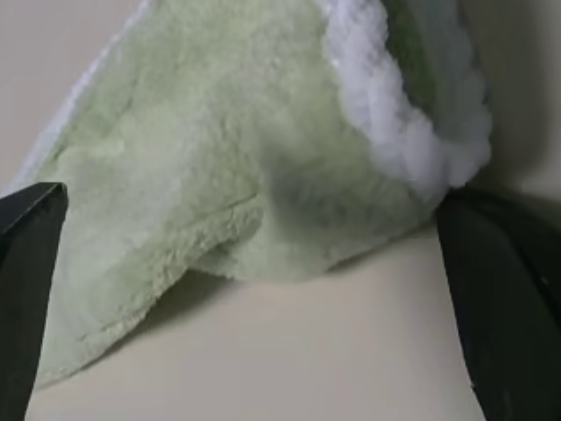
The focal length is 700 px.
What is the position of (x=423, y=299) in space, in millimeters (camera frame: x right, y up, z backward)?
(27, -17, -142)

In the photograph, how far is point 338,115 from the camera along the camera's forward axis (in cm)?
13.4

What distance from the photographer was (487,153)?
12.7 cm

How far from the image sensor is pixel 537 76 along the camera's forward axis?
12.8 centimetres

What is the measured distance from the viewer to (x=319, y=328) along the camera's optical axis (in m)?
0.166

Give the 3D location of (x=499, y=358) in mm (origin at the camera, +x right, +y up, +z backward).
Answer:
(30, -21, -105)

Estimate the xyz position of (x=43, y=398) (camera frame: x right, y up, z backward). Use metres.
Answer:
(-0.110, -0.088, -0.315)

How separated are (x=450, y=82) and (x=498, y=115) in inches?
0.41

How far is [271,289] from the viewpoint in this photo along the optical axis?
18.4 cm

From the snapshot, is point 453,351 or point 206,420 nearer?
point 453,351

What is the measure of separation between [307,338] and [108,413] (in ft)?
0.383

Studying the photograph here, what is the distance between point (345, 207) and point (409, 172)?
19 millimetres

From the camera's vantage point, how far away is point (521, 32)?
13.2 cm

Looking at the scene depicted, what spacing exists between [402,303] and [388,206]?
2.2 centimetres

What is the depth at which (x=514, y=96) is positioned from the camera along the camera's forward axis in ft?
0.429

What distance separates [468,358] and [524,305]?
23mm

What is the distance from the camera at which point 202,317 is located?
0.691 ft

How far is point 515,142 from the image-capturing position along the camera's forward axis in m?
0.129

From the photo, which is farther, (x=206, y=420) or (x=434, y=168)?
(x=206, y=420)

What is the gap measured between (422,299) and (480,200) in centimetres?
2.8
